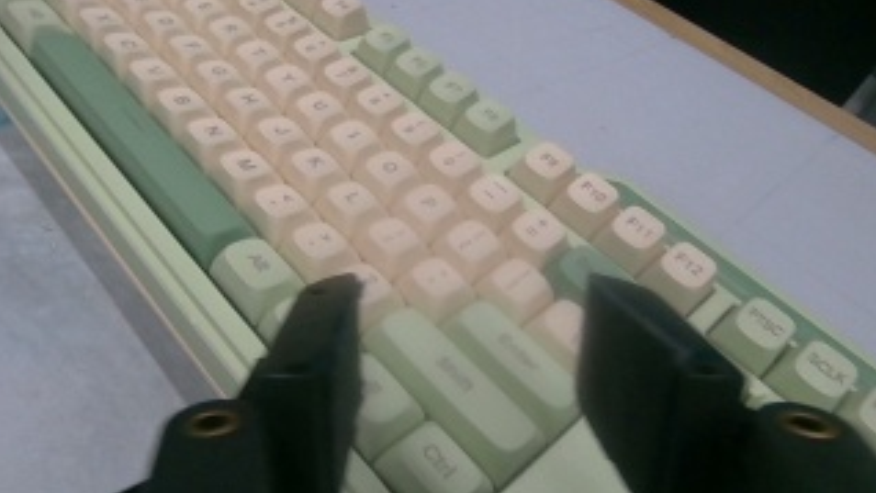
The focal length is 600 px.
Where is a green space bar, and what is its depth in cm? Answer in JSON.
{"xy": [183, 196], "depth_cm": 16.8}
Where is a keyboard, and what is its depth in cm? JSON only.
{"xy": [276, 152], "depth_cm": 18.9}
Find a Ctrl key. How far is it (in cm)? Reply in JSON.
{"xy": [433, 477], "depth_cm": 13.0}
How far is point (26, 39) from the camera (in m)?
0.206
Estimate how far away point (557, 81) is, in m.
0.323
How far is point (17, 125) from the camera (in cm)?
21.0
